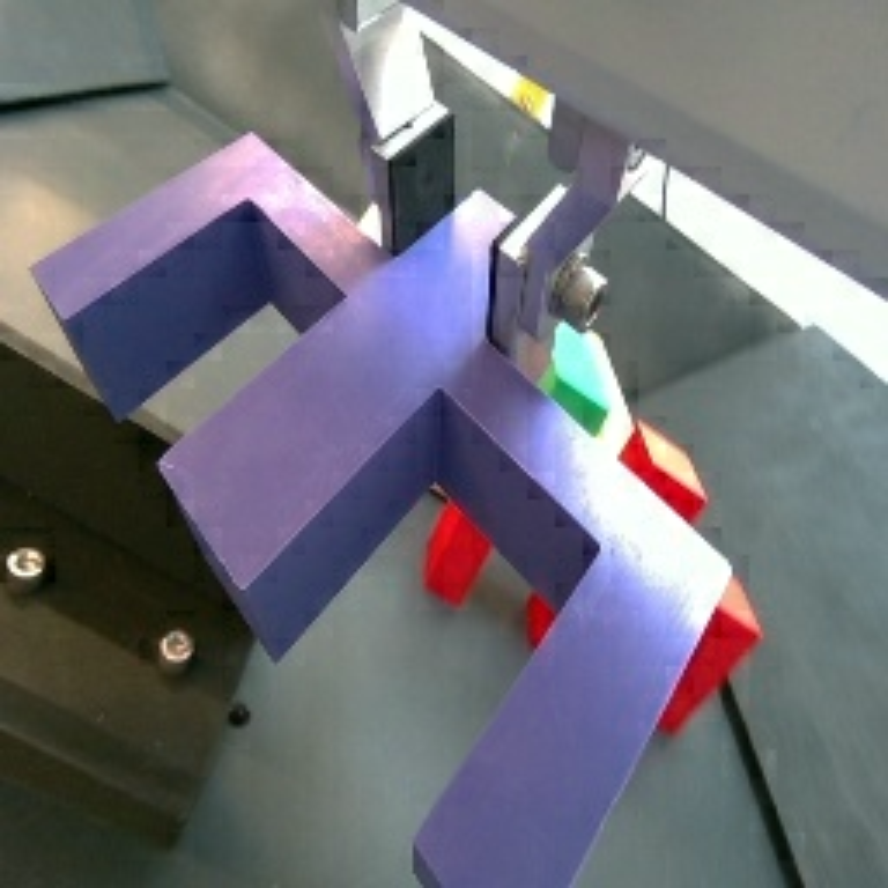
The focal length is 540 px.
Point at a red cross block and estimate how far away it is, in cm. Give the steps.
Pixel: (459, 549)
Opposite edges: (428, 542), (481, 569)
Span in the image = √((481 - 428)² + (569 - 542)²) = 59 px
Real span ≈ 3.0 cm
Distance = focal length · real span / span in the image = 540 · 3.0 / 59 = 27.5 cm
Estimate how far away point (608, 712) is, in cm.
9.0
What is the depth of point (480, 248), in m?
0.142
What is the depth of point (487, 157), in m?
0.549
